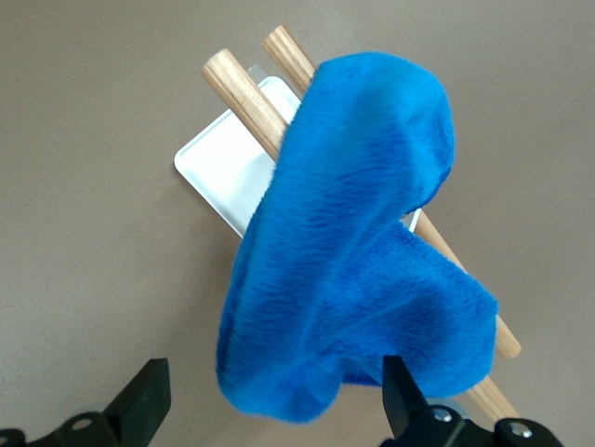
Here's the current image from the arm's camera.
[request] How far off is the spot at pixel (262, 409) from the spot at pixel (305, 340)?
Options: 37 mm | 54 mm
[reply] 37 mm
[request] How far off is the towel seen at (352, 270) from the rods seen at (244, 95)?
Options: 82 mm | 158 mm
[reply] 82 mm
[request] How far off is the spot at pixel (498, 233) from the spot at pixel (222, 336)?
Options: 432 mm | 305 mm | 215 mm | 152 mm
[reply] 305 mm
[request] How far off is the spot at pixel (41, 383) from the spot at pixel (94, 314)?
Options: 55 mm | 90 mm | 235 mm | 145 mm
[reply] 55 mm
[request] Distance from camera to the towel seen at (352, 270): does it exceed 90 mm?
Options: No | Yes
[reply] Yes
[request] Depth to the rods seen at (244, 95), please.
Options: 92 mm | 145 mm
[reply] 145 mm
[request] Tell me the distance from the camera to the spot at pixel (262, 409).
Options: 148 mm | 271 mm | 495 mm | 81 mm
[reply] 148 mm
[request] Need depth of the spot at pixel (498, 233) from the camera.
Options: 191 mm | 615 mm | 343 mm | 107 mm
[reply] 343 mm
